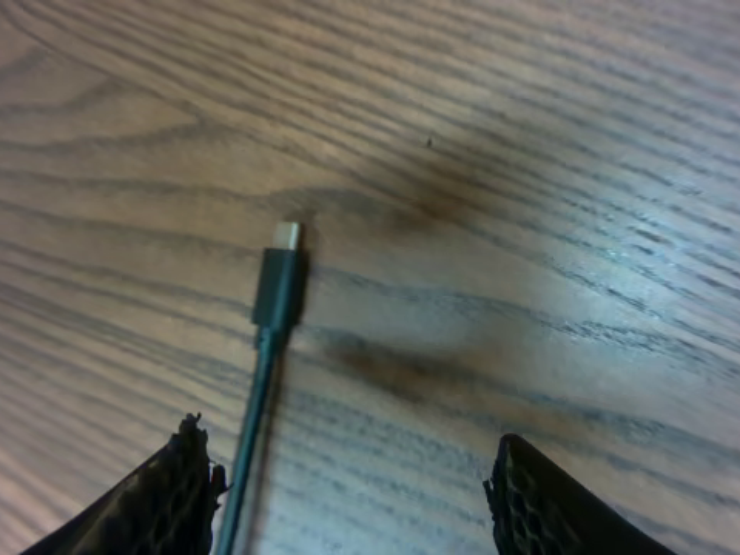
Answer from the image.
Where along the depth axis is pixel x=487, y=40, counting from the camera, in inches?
4.7 inches, roughly.
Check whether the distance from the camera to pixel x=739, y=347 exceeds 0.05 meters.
yes
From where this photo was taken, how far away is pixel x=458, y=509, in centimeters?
Approximately 12.0 centimeters.
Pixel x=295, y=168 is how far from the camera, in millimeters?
Estimated at 131 millimeters.
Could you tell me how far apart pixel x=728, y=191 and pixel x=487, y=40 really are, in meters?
The distance is about 0.062 meters.
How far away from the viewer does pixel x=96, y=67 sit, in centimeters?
The camera is 14.7 centimeters from pixel x=96, y=67.
